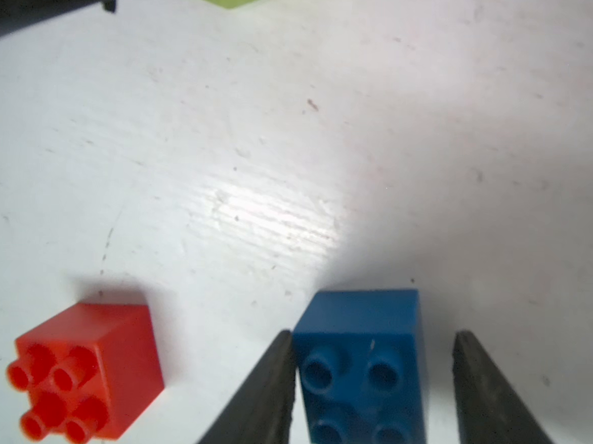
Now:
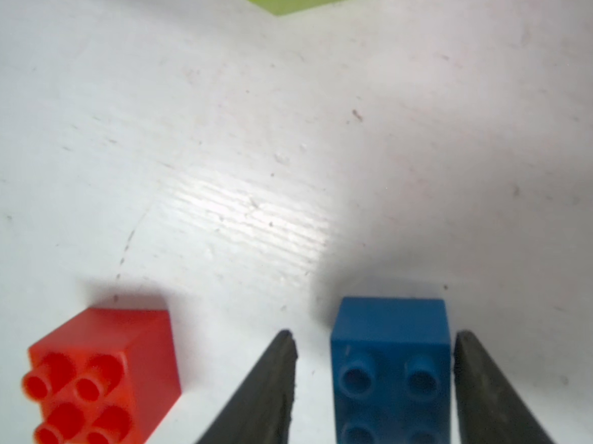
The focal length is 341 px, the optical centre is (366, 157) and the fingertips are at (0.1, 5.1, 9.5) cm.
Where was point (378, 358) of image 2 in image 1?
[340, 350]
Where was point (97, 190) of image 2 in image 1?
[78, 189]
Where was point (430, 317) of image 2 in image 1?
[392, 307]
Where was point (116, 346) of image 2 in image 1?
[90, 339]
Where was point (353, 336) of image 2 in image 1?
[315, 328]
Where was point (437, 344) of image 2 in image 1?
[399, 335]
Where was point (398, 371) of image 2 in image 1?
[360, 364]
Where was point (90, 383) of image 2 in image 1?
[65, 373]
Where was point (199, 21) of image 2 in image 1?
[158, 19]
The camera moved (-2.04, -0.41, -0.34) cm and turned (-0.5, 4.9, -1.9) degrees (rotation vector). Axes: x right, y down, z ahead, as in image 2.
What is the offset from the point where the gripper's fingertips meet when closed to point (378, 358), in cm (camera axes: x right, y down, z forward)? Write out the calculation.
In image 1: (340, 350)
Lens distortion: small
With the camera's turn undone = (340, 350) rotated by (0.5, -4.9, 1.9) degrees = (304, 347)
Disparity in x = 304 − 378 = -74 px
Pixels from centre = 304 − 366 = -62 px
Depth = (focal length × move right − pixels from centre × move ahead) ÷ disparity = (341 × (-2.04) − (-62) × (-0.34)) ÷ (-74) = (-695.64 − 21.08) ÷ (-74) = -716.72 ÷ (-74) = 9.7 cm
Right of the camera ≈ 0.3 cm
Down from the camera ≈ 5.3 cm
Offset = (right, down, depth) − fingertips = (0.3, 5.3, 9.7) − (0.1, 5.1, 9.5) = (0.2, 0.2, 0.2) cm
Would closing now pinch that exact spot? yes
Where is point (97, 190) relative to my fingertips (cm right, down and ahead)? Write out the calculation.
In image 1: (78, 189)
Lens distortion: small
With the camera's turn undone = (78, 189) rotated by (0.5, -4.9, 1.9) degrees = (23, 178)
Disparity in x = 23 − 97 = -74 px
Pixels from centre = 23 − 366 = -343 px
Depth = (focal length × move right − pixels from centre × move ahead) ÷ disparity = (341 × (-2.04) − (-343) × (-0.34)) ÷ (-74) = (-695.64 − 116.62) ÷ (-74) = -812.26 ÷ (-74) = 11.0 cm
Right of the camera = (x − centre x) × depth ÷ focal length = (97 − 366) × 11.0 ÷ 341 = -8.7 cm
Down from the camera = (y − centre y) × depth ÷ focal length = (190 − 157) × 11.0 ÷ 341 = 1.1 cm
Offset = (right, down, depth) − fingertips = (-8.7, 1.1, 11.0) − (0.1, 5.1, 9.5) = (-8.8, -4.0, 1.5) cm
Would closing now pinch that exact spot? no
